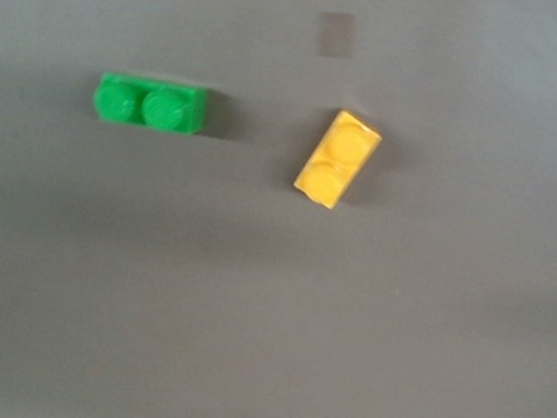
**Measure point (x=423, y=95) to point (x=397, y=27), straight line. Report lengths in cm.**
about 5.0 cm

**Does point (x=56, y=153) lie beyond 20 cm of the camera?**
yes

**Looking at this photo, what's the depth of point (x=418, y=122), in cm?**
about 40.9 cm

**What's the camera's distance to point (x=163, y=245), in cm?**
about 45.4 cm

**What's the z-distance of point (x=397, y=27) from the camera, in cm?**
about 39.6 cm

